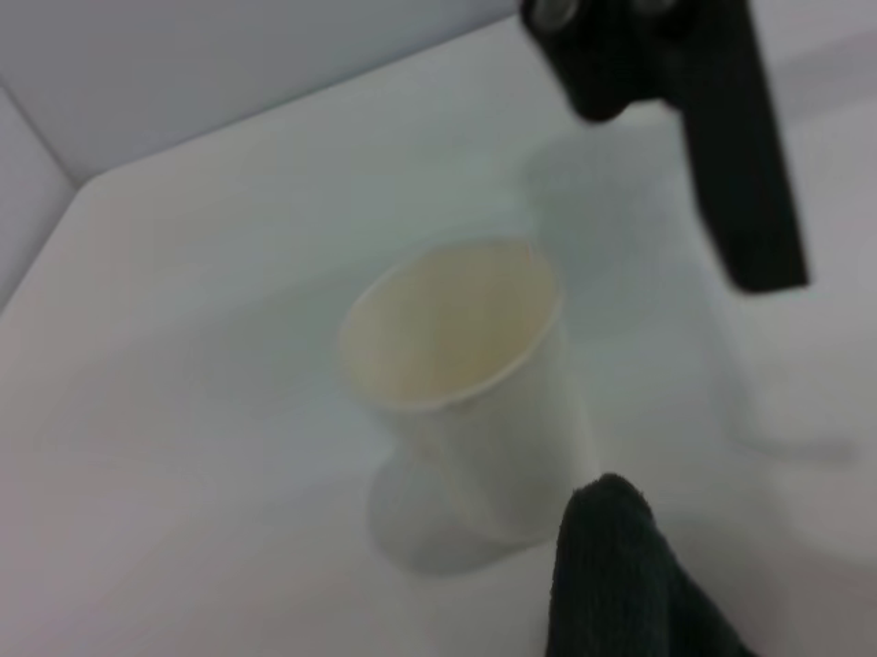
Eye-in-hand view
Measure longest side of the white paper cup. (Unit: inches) 3.9
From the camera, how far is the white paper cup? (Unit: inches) 10.7
